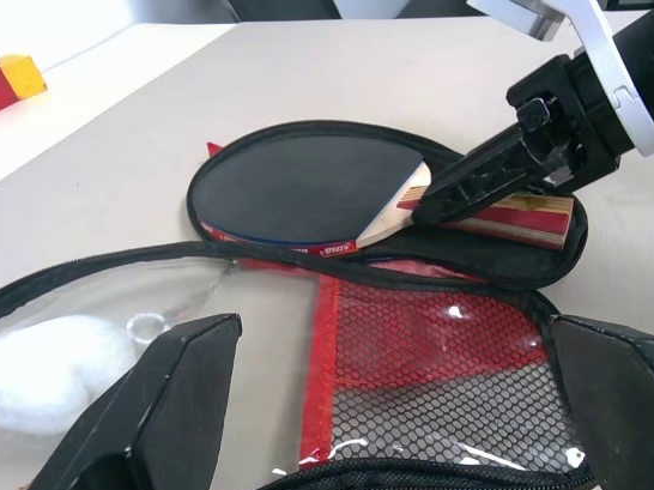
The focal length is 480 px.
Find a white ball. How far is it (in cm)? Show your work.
Location: (41, 360)
Edges: (56, 318), (56, 434)
Size in the image = 434 - 318 = 116 px
Physical size: about 5.0 cm
Distance from the camera = focal length * physical size / size in the image = 480 * 5.0 / 116 = 20.7 cm
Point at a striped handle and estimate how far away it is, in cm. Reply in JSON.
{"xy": [528, 221], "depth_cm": 25.7}
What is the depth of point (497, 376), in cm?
20.6
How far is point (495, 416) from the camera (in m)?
0.191
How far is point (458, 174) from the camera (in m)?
0.246
